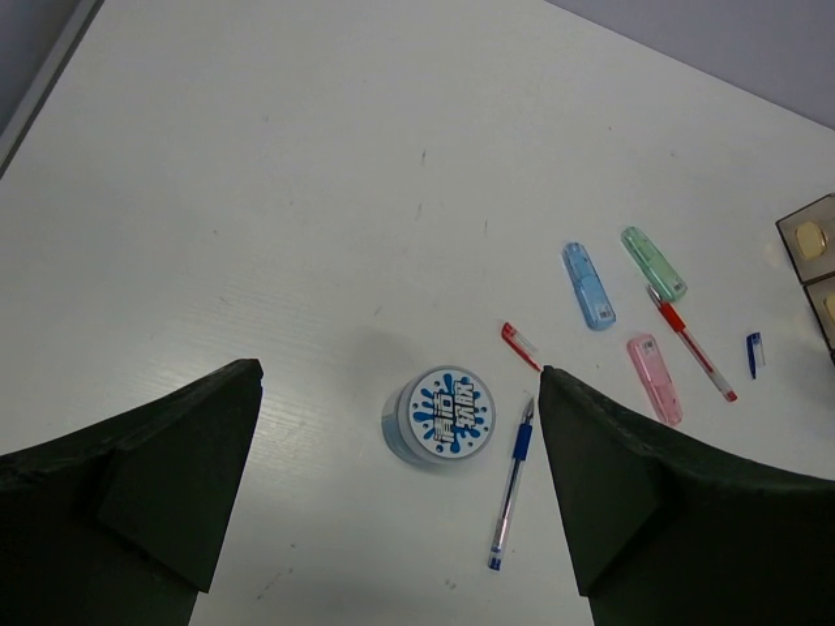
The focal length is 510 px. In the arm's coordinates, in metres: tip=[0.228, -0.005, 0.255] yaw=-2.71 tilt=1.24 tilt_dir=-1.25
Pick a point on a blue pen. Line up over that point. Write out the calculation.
Blue pen: at (523, 437)
Spot straight below the gripper: (311, 447)
Offset right in the image ≈ 0.168 m
Offset up in the image ≈ 0.013 m
Image right, in the arm's axes = (cos(yaw), sin(yaw)) = (cos(-2.71), sin(-2.71)) = (-0.908, -0.418)
Image up, in the arm's axes = (-sin(yaw), cos(yaw)) = (0.418, -0.908)
Move = offset right · image right + offset up · image up = 0.168 · (-0.908, -0.418) + 0.013 · (0.418, -0.908) = (-0.147, -0.082) m
Goal = tip + move = (0.228, -0.005) + (-0.147, -0.082) = (0.081, -0.087) m
Length of the move = √((-0.147)² + (-0.082)²) = 0.168 m
Lined up to begin with (within 0.02 m)? 0.168 ≥ 0.02, so no
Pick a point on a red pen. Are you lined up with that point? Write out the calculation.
Red pen: at (666, 307)
Spot straight below the gripper: (311, 447)
Offset right in the image ≈ 0.327 m
Offset up in the image ≈ 0.141 m
Image right, in the arm's axes = (cos(yaw), sin(yaw)) = (cos(-2.71), sin(-2.71)) = (-0.908, -0.418)
Image up, in the arm's axes = (-sin(yaw), cos(yaw)) = (0.418, -0.908)
Move = offset right · image right + offset up · image up = 0.327 · (-0.908, -0.418) + 0.141 · (0.418, -0.908) = (-0.238, -0.265) m
Goal = tip + move = (0.228, -0.005) + (-0.238, -0.265) = (-0.010, -0.270) m
Length of the move = √((-0.238)² + (-0.265)²) = 0.356 m
Lined up (within 0.02 m)? 0.356 ≥ 0.02, so no
